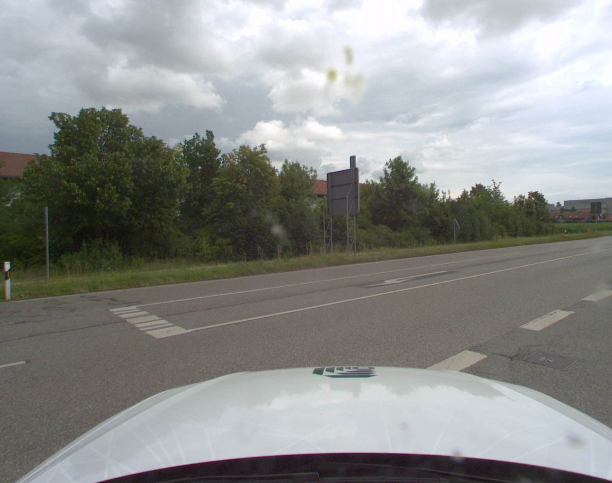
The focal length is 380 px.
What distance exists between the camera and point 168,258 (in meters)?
24.2

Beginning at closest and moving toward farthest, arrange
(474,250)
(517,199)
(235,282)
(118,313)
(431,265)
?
1. (118,313)
2. (235,282)
3. (431,265)
4. (474,250)
5. (517,199)

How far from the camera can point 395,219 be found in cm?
3389

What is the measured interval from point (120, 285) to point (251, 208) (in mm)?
11984

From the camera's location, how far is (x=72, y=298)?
35.8 feet

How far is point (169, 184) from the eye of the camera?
20.8m

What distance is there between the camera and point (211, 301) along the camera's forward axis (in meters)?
9.28

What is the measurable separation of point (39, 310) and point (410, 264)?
1303 centimetres

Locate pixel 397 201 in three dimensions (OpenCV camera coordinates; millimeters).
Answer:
(8718, -3738, 34840)

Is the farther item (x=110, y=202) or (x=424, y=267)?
(x=110, y=202)

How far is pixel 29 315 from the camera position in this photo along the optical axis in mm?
8556

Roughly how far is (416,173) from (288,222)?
15.1 meters

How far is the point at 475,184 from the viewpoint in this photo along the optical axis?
54701mm

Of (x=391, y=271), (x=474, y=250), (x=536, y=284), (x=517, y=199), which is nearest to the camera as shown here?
(x=536, y=284)

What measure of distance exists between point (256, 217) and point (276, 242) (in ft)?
6.56

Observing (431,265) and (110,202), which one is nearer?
(431,265)

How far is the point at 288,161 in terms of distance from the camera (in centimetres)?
3512

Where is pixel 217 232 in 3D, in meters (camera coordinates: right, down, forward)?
(-5.65, -0.60, 25.36)

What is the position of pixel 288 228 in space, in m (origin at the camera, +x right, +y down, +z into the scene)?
(-1.05, -0.89, 25.75)

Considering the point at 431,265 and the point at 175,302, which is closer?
the point at 175,302

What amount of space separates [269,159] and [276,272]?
13.4m

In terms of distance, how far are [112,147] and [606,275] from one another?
2194 cm

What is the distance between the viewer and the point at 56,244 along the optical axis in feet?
62.4
